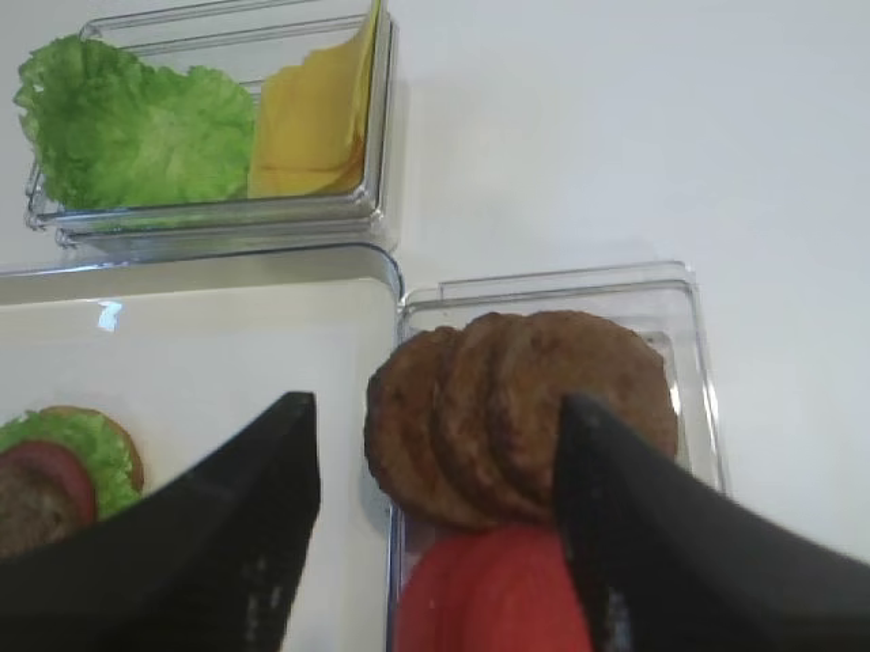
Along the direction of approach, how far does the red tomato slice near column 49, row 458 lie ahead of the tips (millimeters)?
about 182 millimeters
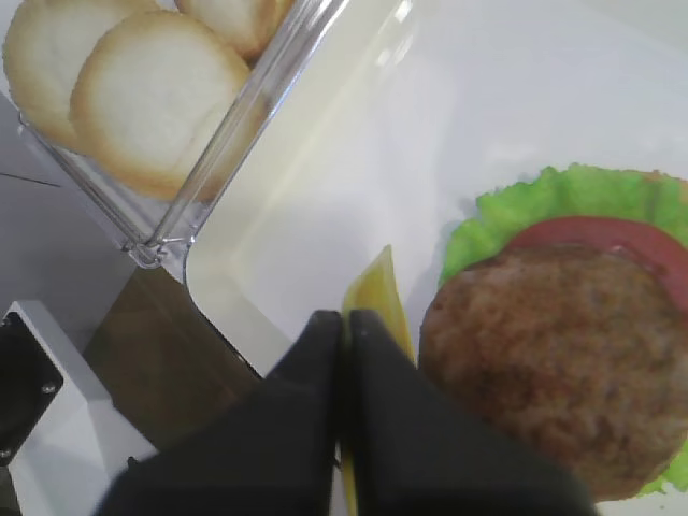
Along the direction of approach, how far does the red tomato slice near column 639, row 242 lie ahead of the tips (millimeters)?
about 61 millimeters
